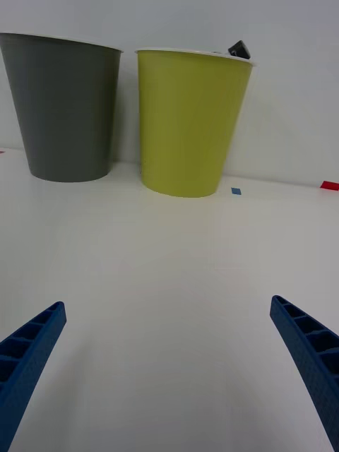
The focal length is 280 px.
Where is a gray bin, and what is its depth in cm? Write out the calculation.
Position in the image: (65, 106)
Opposite edges: (47, 179), (60, 38)
Size in pixels = √((60 - 47)² + (179 - 38)²) = 142 px
Actual size ≈ 23.1 cm
Distance = focal length × actual size / size in pixels = 280 × 23.1 / 142 = 45.5 cm
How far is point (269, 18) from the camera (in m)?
0.511
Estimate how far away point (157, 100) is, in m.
0.442
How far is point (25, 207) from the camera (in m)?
0.409
